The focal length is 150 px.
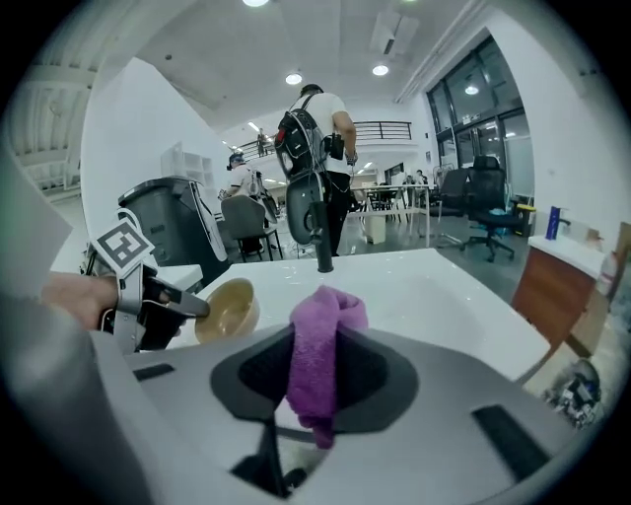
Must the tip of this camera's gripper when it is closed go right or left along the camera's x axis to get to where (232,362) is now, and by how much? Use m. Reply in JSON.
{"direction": "left", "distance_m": 0.028}

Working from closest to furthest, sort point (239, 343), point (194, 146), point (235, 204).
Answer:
point (239, 343) < point (235, 204) < point (194, 146)

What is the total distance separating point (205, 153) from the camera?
7.075 feet

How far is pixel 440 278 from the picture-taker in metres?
0.276

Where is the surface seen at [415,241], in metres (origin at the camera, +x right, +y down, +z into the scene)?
(1.357, -0.104, 1.784)

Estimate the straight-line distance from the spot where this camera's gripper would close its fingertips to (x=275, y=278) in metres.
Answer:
0.299

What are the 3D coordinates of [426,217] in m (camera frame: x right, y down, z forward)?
(1.265, -0.356, 1.440)

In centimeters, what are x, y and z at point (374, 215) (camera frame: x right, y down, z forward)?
(72.2, -40.8, 172.2)

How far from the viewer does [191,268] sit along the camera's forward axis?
0.466m

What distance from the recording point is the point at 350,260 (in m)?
0.409

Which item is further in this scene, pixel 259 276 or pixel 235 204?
pixel 235 204

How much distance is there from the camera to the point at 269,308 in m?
0.299

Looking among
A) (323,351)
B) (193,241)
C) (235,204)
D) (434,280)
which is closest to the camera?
(323,351)

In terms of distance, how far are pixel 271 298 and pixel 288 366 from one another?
0.261 metres

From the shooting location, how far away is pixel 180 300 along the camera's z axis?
6.17 inches

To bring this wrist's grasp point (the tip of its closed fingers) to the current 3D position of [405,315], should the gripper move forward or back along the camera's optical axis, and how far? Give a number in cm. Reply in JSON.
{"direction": "forward", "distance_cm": 11.7}

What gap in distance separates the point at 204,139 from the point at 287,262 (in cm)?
342.9

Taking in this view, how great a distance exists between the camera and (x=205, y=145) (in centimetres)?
214.3

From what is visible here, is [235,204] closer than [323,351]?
No

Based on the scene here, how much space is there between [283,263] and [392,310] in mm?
320

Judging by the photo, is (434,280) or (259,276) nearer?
(434,280)

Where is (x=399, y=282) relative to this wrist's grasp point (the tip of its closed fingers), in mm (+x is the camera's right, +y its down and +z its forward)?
(195, 22, 193)

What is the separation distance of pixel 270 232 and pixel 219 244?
1.606 feet

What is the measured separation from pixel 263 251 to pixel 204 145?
2449mm

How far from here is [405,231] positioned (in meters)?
2.155

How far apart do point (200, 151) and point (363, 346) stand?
340.3cm

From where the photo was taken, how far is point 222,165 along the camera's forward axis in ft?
8.916
